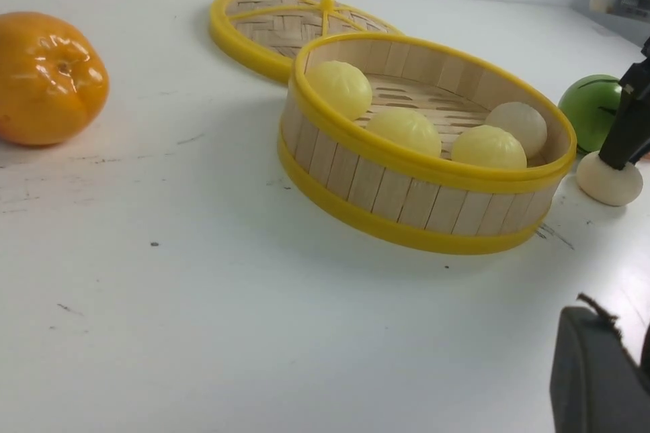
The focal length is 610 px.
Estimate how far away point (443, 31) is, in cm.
80.5
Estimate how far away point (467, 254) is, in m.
0.413
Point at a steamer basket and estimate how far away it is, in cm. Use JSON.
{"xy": [433, 203], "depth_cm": 38.6}
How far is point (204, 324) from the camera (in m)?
0.305
